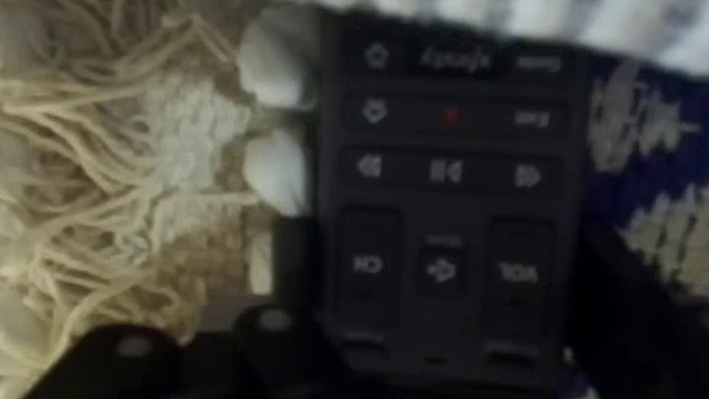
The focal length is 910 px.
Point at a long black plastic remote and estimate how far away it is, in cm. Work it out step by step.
Pixel: (451, 130)
Edges: (317, 200), (577, 223)
Apparent size = sqrt((577 - 317)**2 + (223 - 200)**2) = 261 px
Actual size ~ 4.3 cm
Depth = focal length * actual size / apparent size = 910 * 4.3 / 261 = 15.0 cm
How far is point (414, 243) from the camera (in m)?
0.156
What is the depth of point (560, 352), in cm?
15.6
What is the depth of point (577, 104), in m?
0.148
